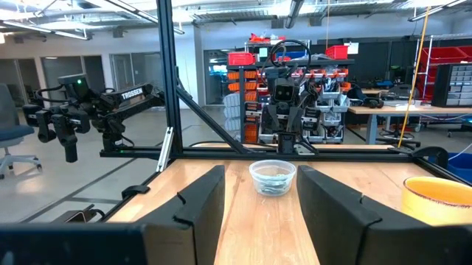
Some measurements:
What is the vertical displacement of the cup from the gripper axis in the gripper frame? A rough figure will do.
21 cm down
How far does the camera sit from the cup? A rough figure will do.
50 cm
